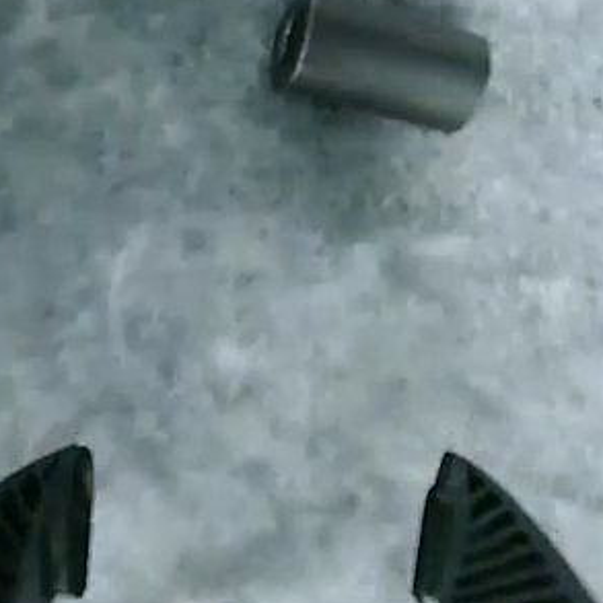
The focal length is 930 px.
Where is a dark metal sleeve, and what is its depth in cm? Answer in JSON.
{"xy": [342, 50], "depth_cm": 14.9}
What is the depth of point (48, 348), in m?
0.15
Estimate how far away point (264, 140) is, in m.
0.16
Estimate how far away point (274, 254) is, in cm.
16.2
